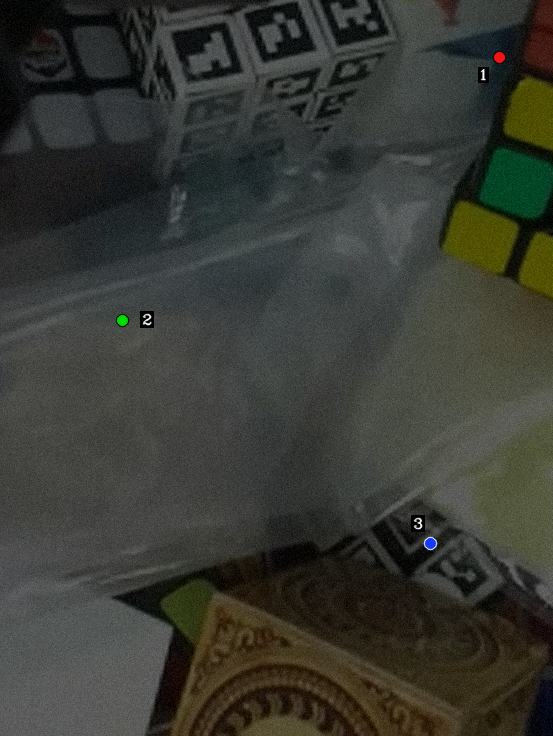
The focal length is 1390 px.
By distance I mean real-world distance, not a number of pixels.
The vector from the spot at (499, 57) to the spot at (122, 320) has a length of 11 cm.
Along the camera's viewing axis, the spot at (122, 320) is 32 cm out.
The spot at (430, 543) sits 33 cm from the camera.
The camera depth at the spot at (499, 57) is 34 cm.
